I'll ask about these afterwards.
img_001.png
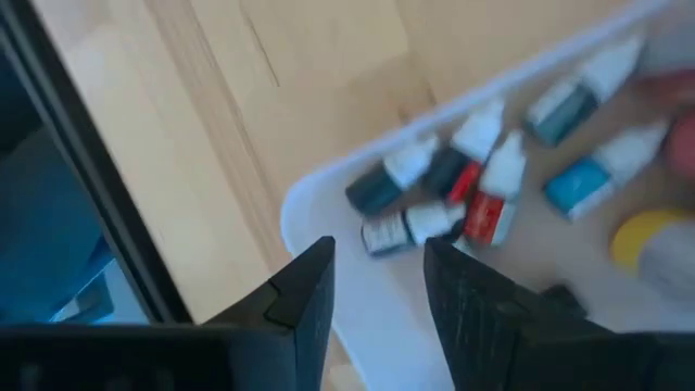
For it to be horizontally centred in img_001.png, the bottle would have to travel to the left.
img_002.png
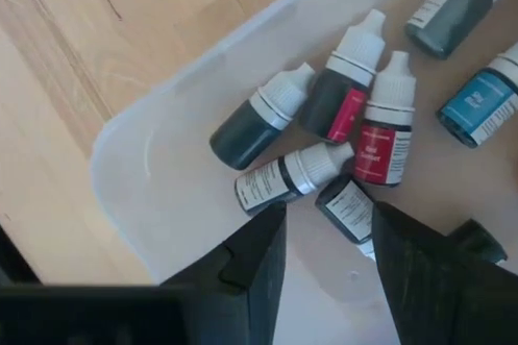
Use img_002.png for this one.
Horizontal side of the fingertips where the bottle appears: right
